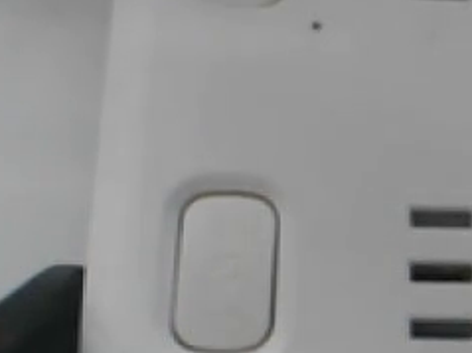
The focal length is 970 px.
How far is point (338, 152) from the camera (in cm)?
11.1
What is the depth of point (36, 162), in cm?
13.6
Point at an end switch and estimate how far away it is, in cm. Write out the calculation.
Location: (226, 267)
Edges: (175, 271), (274, 275)
Size in the image = √((274 - 175)² + (275 - 271)²) = 99 px
Actual size ≈ 1.1 cm
Distance = focal length · actual size / size in the image = 970 · 1.1 / 99 = 10.8 cm
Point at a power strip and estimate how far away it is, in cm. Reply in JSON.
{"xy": [386, 75], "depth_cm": 11.4}
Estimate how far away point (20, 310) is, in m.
0.102
